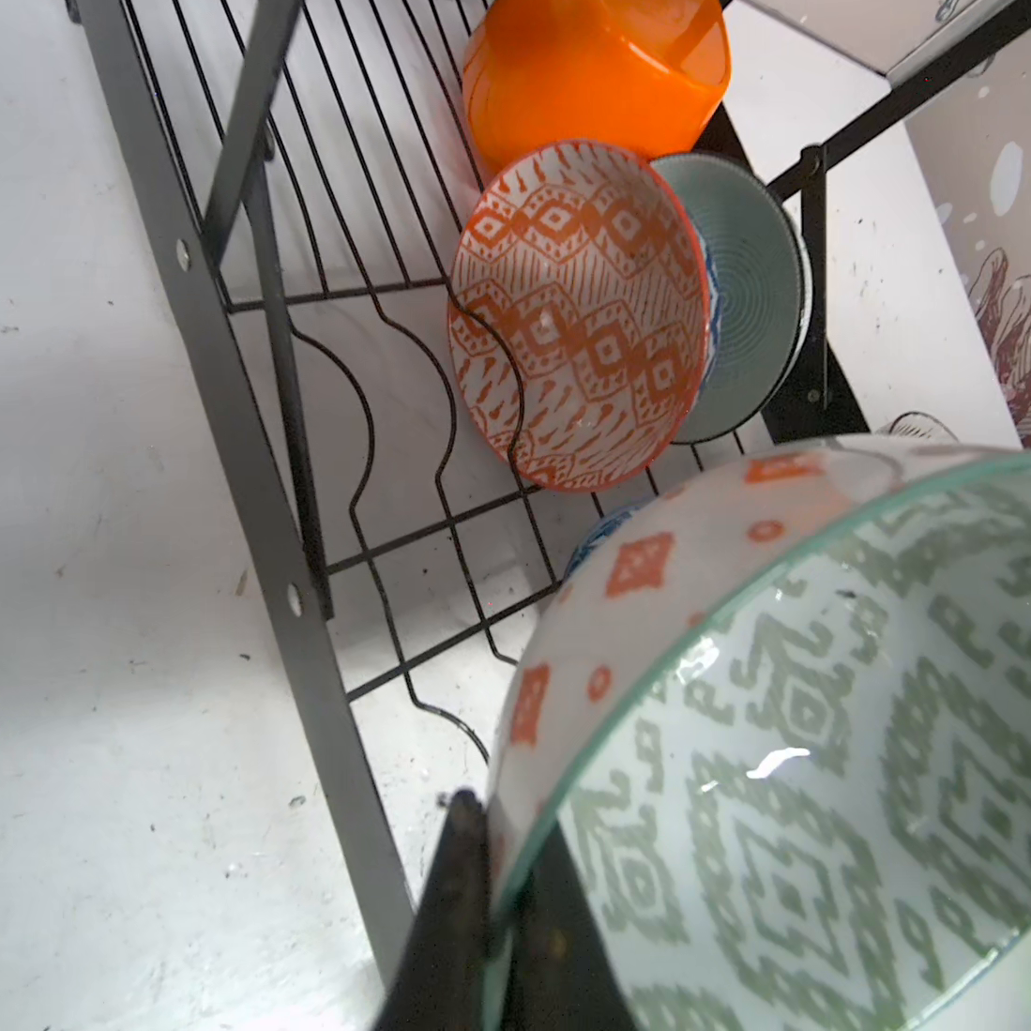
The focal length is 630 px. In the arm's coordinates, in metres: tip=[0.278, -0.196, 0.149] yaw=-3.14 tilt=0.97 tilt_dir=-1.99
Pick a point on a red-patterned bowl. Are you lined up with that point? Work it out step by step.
Red-patterned bowl: pixel (578, 270)
Going straight down, the gripper lands at: (273, 773)
Error right in the picture ≈ 0.091 m
Error up in the picture ≈ 0.181 m
Picture right, in the arm's axes = (cos(yaw), sin(yaw)) = (cos(-3.14), sin(-3.14)) = (-1.000, -0.002)
Picture up, in the arm's axes = (-sin(yaw), cos(yaw)) = (0.002, -1.000)
Move = error right × picture right + error up × picture up = 0.091 × (-1.000, -0.002) + 0.181 × (0.002, -1.000) = (-0.091, -0.181) m
New position = tip + move = (0.278, -0.196) + (-0.091, -0.181) = (0.187, -0.377) m
Length of the move = √((-0.091)² + (-0.181)²) = 0.203 m
Lined up (within 0.02 m)? 0.203 ≥ 0.02, so no
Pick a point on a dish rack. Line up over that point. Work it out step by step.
Dish rack: pixel (409, 524)
Going straight down, the gripper lands at: (273, 773)
Error right in the picture ≈ 0.041 m
Error up in the picture ≈ 0.082 m
Picture right, in the arm's axes = (cos(yaw), sin(yaw)) = (cos(-3.14), sin(-3.14)) = (-1.000, -0.002)
Picture up, in the arm's axes = (-sin(yaw), cos(yaw)) = (0.002, -1.000)
Move = error right × picture right + error up × picture up = 0.041 × (-1.000, -0.002) + 0.082 × (0.002, -1.000) = (-0.041, -0.082) m
New position = tip + move = (0.278, -0.196) + (-0.041, -0.082) = (0.237, -0.278) m
Length of the move = √((-0.041)² + (-0.082)²) = 0.092 m
Lined up before moving (within 0.02 m)? 0.092 ≥ 0.02, so no
